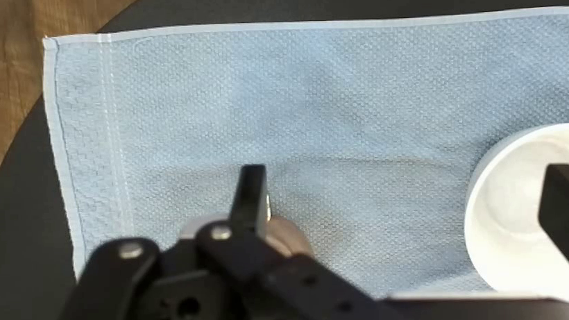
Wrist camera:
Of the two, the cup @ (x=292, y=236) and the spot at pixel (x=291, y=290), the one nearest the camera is the spot at pixel (x=291, y=290).
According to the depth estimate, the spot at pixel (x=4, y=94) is 126.4 centimetres from the camera.
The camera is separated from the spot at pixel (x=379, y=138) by 46.8 centimetres.
